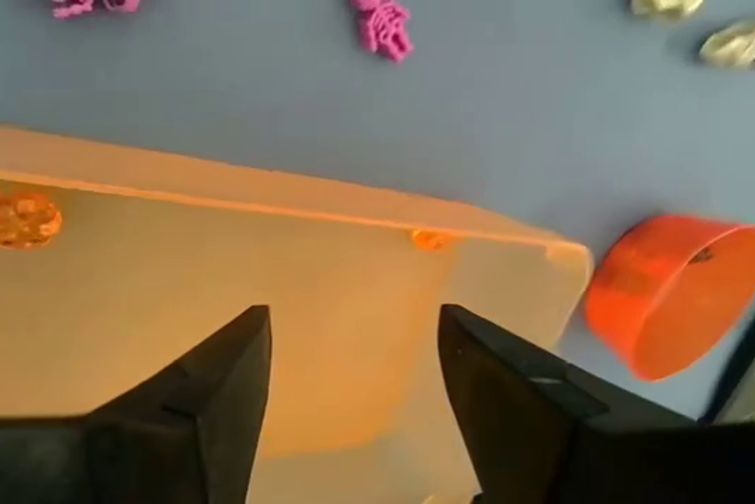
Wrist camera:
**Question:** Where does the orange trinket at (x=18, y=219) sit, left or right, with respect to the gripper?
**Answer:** left

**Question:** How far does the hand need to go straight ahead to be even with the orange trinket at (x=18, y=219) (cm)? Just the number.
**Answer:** 5.3

